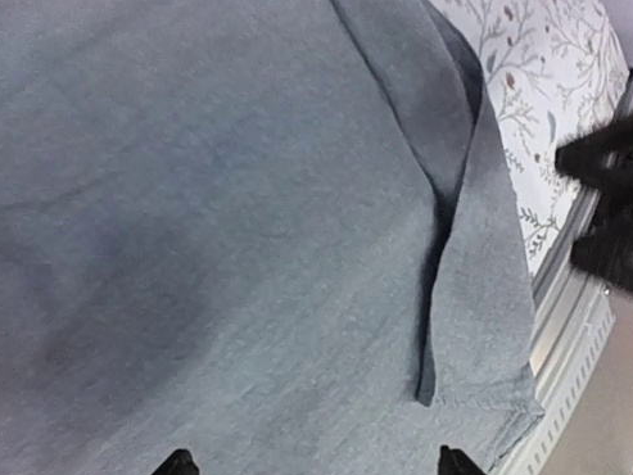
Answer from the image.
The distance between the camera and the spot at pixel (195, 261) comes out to 153 millimeters.
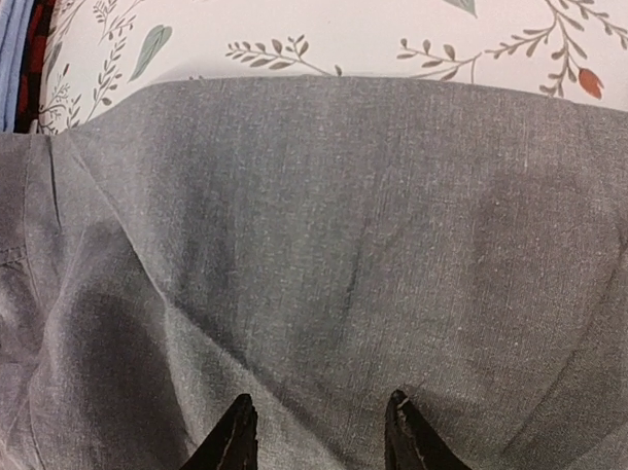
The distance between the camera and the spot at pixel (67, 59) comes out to 169 millimeters.
